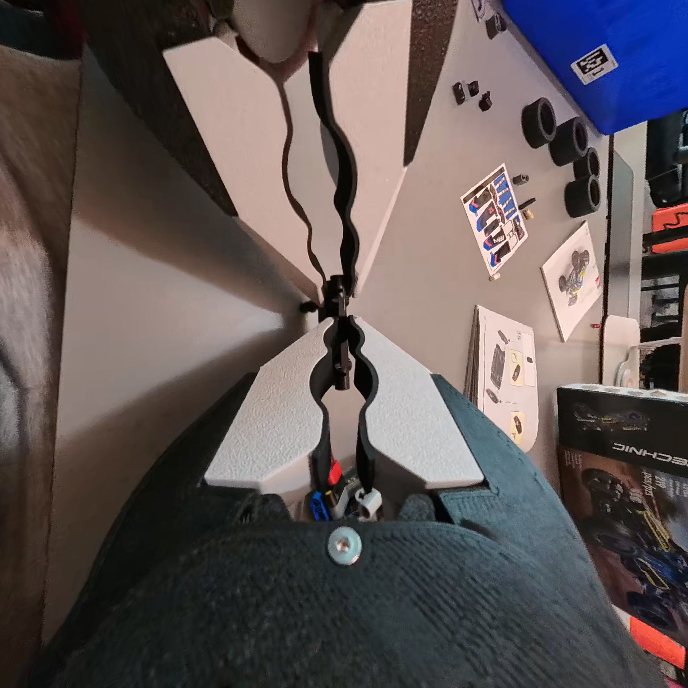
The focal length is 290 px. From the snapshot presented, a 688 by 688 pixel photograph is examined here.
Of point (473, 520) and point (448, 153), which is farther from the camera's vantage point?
point (448, 153)

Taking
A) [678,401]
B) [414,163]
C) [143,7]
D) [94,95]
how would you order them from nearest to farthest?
[143,7] < [94,95] < [414,163] < [678,401]

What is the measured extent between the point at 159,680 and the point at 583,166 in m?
0.522

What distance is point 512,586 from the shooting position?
0.148 feet

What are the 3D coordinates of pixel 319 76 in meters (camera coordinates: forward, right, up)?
(0.082, -0.007, 0.076)

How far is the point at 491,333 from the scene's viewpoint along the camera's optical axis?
0.880 feet

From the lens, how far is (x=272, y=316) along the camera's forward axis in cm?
16.3

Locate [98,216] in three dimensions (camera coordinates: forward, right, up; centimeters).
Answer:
(12.3, -10.4, 5.4)

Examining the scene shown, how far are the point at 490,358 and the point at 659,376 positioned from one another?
1.669 meters

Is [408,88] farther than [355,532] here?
Yes

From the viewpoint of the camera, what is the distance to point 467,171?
0.253 meters

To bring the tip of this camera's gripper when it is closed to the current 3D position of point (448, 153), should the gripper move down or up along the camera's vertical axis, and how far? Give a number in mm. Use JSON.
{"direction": "up", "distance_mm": 144}

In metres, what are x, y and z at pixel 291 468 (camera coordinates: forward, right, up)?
(0.066, -0.012, -0.029)

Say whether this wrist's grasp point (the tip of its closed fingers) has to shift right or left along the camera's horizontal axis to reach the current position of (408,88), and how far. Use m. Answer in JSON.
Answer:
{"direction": "right", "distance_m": 0.020}

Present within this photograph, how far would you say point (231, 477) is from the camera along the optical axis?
0.210ft

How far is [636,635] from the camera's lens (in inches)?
85.21

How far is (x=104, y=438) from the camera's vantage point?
0.408ft

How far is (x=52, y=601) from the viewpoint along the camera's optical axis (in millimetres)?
116

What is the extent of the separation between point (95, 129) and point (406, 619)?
0.625 ft

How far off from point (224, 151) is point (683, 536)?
18.31 inches

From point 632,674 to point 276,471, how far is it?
63 millimetres

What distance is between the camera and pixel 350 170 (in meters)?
0.101

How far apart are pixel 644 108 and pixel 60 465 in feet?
2.106

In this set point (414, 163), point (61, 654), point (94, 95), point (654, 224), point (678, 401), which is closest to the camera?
point (61, 654)

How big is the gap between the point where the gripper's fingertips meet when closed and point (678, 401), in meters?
0.329

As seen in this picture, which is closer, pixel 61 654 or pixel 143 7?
pixel 61 654

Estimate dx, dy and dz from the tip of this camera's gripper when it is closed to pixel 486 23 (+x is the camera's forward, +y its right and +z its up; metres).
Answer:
(0.111, 0.130, 0.278)
